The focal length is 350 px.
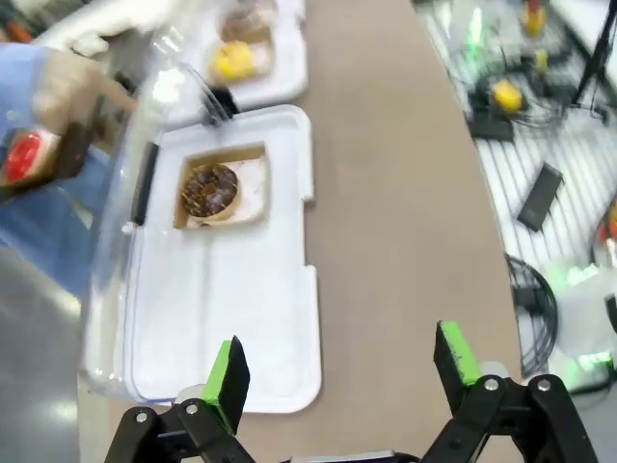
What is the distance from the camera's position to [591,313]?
36.6 cm

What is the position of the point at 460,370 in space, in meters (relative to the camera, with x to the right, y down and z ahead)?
(0.050, 0.044, 0.101)

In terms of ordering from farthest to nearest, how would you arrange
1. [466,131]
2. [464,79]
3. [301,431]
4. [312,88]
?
[464,79]
[312,88]
[466,131]
[301,431]

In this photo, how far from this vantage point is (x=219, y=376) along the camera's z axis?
0.11 meters

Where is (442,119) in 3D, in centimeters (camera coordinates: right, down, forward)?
(21.6, -18.8, 51.3)

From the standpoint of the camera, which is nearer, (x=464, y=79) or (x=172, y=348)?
(x=172, y=348)

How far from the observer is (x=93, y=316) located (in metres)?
0.30

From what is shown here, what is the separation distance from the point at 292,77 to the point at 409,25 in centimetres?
29.2

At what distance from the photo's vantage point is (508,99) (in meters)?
0.63

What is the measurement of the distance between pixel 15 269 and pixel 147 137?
2453mm

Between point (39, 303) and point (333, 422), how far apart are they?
85.36 inches

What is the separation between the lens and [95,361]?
0.28 meters

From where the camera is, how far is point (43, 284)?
1741 millimetres

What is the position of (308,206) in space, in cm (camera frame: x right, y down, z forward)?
(0.2, -4.1, 49.6)

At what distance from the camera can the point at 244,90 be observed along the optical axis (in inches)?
23.45

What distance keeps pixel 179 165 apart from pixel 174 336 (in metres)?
0.29

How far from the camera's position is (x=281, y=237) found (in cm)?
47.6

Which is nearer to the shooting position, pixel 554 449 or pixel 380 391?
pixel 554 449

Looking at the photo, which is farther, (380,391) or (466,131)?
(466,131)

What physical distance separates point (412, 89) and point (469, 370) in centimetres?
55.2

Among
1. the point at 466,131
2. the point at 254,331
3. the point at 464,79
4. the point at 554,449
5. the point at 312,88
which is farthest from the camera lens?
the point at 464,79

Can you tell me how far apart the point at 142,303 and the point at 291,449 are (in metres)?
0.30

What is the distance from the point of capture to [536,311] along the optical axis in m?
0.47
